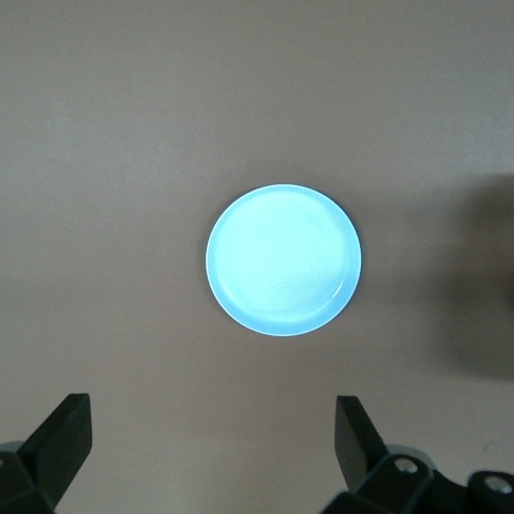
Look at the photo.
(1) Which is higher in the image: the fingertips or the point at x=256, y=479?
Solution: the fingertips
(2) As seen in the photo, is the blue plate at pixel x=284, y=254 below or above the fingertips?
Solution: above
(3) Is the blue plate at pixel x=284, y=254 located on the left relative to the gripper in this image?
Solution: no
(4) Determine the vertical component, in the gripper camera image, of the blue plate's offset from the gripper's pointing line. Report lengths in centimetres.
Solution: up: 4.1
